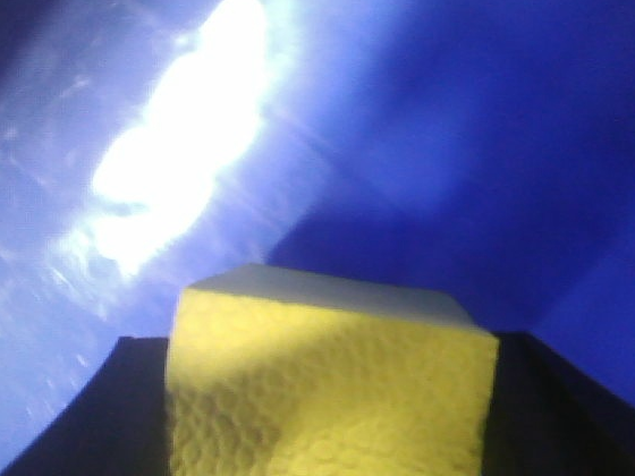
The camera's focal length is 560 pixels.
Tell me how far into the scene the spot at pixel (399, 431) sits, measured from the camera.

around 0.090 meters

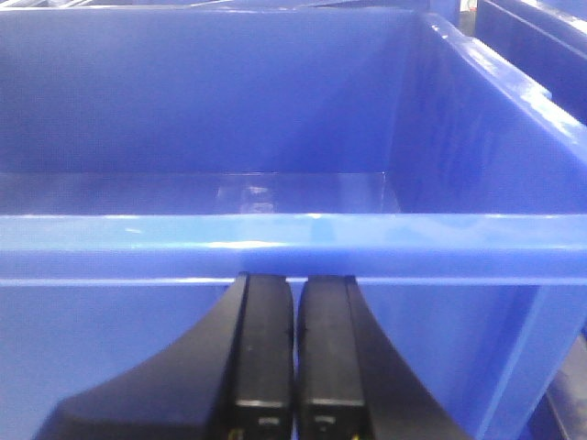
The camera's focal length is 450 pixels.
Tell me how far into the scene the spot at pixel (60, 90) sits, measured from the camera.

around 0.445 meters

